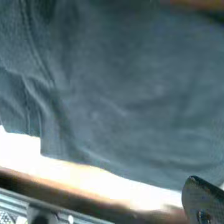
How far left/right must the TCP travel to sit in line with the shirt @ column 127, row 87? [m] A rough figure will do. Number only. Positive means right. +0.04
Report the distance the shirt @ column 127, row 87 lies ahead of the fingertips along the gripper's heading. [m] A rough figure will do. Number only. 0.11
